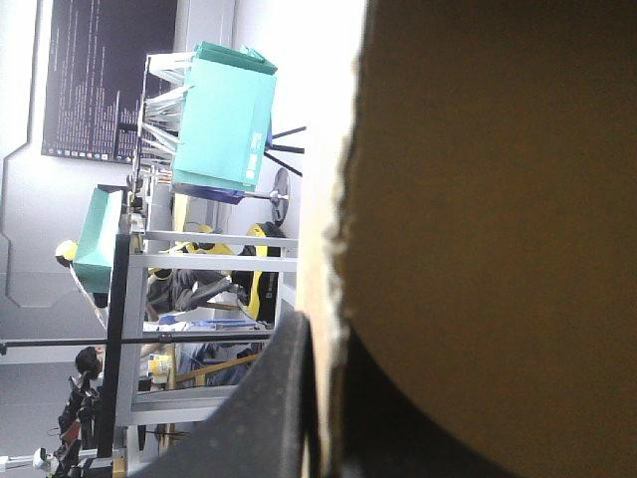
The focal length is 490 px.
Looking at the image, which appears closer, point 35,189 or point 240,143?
point 240,143

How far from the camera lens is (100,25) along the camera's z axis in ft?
17.010

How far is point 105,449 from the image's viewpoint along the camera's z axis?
96.22 inches

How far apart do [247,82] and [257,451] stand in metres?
2.166

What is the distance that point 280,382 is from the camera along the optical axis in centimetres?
8.3

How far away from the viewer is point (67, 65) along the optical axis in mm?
5177

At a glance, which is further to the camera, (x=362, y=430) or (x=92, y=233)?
(x=92, y=233)

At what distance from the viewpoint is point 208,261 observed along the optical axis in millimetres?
2234

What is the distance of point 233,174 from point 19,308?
4444 millimetres

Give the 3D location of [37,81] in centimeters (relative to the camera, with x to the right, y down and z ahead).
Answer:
(-286.3, -137.9, 513.9)

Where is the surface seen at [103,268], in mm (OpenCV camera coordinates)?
(-1005, 256, 2354)

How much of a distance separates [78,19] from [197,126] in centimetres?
389.0

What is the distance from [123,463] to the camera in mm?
2633

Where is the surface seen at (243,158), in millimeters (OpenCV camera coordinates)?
(-318, -249, 2194)

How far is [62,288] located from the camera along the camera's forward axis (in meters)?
5.537

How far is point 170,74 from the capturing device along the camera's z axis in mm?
2307

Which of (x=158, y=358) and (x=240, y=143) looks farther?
(x=158, y=358)

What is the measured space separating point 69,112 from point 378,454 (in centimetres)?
595.5

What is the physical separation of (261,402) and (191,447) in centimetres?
1.5

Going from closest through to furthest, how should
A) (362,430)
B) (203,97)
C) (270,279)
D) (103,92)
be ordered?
(362,430) < (203,97) < (270,279) < (103,92)

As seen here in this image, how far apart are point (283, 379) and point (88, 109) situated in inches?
232.09

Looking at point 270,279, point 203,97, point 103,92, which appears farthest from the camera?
point 103,92

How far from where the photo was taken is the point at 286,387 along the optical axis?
8.1 cm
